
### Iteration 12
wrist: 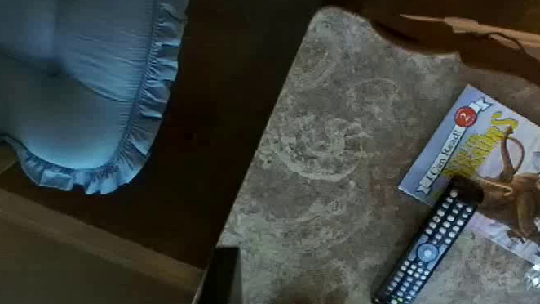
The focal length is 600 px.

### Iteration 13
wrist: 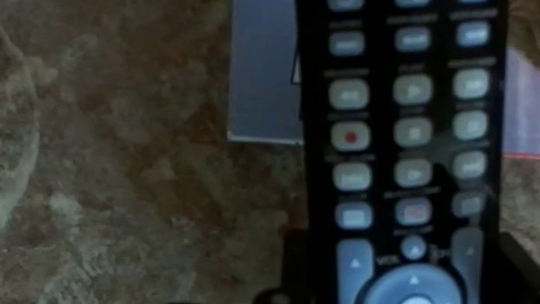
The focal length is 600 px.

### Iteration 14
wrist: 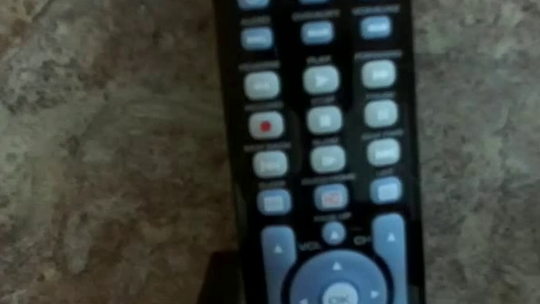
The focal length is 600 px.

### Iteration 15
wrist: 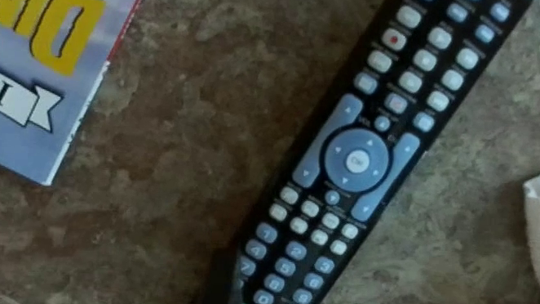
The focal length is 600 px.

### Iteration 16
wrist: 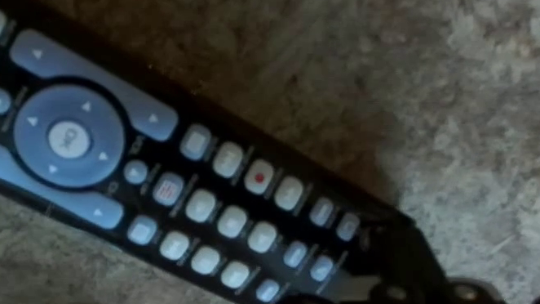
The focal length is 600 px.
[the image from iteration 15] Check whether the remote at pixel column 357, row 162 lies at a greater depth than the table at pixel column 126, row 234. No.
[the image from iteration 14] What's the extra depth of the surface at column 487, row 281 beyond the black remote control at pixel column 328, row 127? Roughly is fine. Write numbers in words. Four centimetres.
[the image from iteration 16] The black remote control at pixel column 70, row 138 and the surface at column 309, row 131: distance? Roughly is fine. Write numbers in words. Seven centimetres.
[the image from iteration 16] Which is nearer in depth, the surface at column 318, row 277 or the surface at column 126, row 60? The surface at column 126, row 60.
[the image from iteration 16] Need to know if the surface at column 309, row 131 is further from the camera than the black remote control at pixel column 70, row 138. Yes.
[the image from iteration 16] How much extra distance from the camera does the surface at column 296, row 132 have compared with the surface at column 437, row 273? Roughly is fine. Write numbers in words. Four centimetres.
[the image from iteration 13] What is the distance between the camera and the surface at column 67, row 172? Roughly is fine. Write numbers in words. Nineteen centimetres.
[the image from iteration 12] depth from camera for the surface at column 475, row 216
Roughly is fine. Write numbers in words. Seventy-five centimetres.
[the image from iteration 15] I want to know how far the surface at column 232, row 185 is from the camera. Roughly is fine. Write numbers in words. Twenty-six centimetres.
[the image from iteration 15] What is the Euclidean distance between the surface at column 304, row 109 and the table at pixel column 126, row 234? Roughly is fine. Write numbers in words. Nine centimetres.
